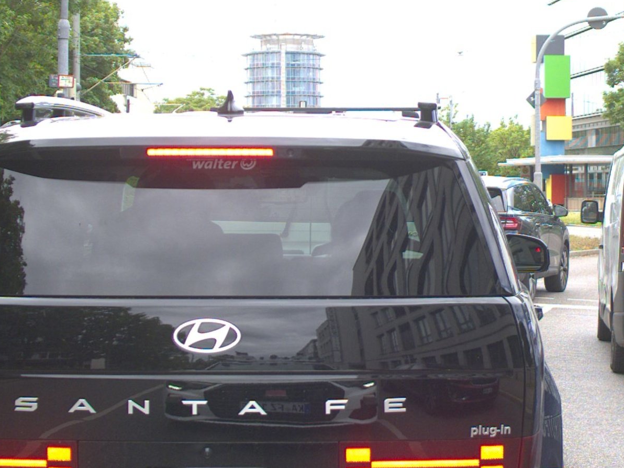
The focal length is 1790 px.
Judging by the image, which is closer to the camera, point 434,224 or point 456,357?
point 456,357

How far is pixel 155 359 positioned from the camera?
4.37 meters

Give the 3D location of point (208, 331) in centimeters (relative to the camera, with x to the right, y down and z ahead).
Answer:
(-25, 23, 431)

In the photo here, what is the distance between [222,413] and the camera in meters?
4.36

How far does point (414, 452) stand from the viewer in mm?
4379

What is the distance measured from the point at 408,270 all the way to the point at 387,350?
0.39 m

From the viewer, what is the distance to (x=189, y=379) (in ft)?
14.0

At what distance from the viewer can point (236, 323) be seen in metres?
4.34

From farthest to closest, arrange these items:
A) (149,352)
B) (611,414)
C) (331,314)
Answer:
(611,414)
(331,314)
(149,352)

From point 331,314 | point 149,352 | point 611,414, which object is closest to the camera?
point 149,352

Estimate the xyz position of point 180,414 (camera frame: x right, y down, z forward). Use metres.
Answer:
(-0.32, 0.43, 4.36)

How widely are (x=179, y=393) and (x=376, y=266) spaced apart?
0.57 metres

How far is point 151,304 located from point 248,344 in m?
0.26

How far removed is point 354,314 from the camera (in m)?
4.47

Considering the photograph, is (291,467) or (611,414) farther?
(611,414)

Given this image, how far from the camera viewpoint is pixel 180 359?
4346 mm

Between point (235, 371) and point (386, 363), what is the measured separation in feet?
1.21

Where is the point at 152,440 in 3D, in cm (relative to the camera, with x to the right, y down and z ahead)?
(-38, 49, 432)

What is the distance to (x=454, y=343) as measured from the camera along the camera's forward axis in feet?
14.4

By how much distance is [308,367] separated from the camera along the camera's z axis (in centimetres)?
436

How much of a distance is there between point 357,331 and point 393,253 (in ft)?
0.73

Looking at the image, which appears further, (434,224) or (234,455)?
(434,224)

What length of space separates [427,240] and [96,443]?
950mm
